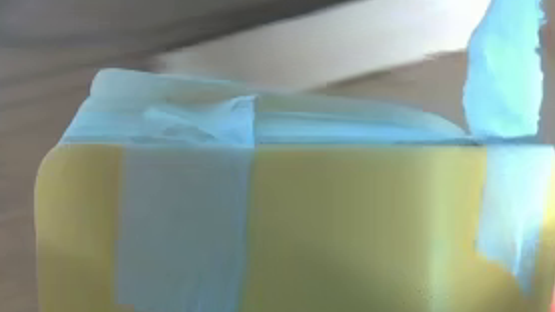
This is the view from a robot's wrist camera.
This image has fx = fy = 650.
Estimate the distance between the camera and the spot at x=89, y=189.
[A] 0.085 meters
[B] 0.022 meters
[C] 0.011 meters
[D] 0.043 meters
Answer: [A] 0.085 meters
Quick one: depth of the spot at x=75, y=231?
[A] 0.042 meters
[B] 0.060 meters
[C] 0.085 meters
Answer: [C] 0.085 meters
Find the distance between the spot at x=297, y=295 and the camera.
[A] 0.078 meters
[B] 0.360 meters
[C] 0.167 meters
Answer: [A] 0.078 meters
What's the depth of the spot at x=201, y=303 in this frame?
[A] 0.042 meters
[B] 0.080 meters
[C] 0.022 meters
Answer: [B] 0.080 meters
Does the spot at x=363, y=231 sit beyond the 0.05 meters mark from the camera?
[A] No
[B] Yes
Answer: [B] Yes
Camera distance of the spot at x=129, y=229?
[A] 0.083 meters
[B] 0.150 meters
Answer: [A] 0.083 meters
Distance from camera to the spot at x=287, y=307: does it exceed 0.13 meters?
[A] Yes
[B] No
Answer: [B] No
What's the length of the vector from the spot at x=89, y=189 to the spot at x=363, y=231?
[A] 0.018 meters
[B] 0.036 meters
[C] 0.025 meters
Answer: [B] 0.036 meters
